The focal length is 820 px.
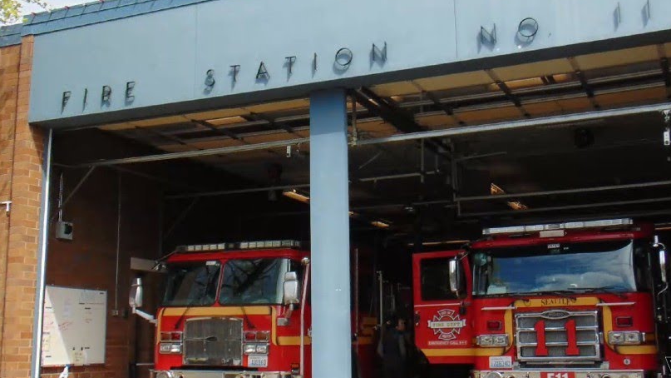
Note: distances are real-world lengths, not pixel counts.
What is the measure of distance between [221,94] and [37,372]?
5010 millimetres

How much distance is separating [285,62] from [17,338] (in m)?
5.71

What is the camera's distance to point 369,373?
14.1 metres

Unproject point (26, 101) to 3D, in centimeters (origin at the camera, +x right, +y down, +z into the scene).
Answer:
(-477, -134, 1283)

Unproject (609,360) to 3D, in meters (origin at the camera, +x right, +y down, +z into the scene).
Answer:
(3.60, 2.24, 10.67)

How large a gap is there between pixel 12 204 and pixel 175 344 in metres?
3.25

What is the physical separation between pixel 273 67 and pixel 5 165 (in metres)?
4.84

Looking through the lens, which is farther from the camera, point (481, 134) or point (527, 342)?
point (481, 134)

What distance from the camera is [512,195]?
15.0 m

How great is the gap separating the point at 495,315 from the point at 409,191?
806 cm

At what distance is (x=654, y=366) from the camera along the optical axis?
10.6 metres

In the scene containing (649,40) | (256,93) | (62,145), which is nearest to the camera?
(649,40)

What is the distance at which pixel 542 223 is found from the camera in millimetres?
11744

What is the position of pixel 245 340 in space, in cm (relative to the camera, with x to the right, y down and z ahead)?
(-132, 223, 1220)

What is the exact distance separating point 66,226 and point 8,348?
7.12 feet

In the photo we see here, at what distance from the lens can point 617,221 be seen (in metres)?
11.3

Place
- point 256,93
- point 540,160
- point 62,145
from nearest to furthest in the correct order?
point 256,93 → point 62,145 → point 540,160

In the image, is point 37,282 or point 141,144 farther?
point 141,144

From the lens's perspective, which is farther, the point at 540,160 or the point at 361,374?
the point at 540,160

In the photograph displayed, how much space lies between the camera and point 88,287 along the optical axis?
46.5 ft

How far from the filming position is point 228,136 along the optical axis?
14.7 metres

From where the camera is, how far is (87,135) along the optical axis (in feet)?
46.9

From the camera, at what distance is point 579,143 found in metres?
14.1
